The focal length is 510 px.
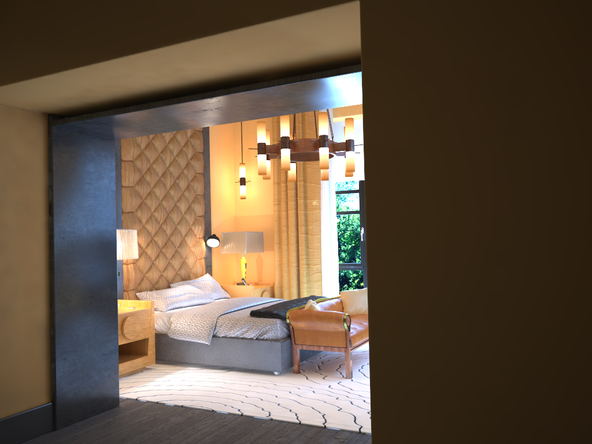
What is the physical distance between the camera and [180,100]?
3.08m

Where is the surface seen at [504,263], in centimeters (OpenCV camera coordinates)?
(72, 11, 177)

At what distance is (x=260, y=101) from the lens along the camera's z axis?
3.08 m

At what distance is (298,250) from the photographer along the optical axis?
7297 millimetres

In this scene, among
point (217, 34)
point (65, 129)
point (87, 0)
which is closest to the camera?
point (217, 34)

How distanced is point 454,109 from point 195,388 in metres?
3.48

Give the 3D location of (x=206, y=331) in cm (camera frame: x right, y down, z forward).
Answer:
(-89, 98, 509)

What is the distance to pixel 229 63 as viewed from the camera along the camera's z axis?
2683 mm

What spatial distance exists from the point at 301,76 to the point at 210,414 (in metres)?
2.52

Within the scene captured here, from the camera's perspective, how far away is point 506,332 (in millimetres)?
1763

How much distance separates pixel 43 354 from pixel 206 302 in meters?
2.74

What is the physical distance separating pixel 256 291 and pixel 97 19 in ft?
16.0

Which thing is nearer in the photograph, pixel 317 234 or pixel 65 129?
pixel 65 129

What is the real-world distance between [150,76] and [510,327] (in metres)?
2.23

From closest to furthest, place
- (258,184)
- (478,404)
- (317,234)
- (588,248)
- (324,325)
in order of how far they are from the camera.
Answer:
(588,248) < (478,404) < (324,325) < (317,234) < (258,184)

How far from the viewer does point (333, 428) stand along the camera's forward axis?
3.44 m

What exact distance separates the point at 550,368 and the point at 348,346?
119 inches

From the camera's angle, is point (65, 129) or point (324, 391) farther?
point (324, 391)

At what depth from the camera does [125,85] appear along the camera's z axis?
9.82ft

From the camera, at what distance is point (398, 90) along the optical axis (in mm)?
1937

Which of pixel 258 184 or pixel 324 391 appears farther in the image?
pixel 258 184

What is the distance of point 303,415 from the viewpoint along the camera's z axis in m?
3.69

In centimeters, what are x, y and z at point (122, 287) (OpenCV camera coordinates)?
(-193, 61, 572)
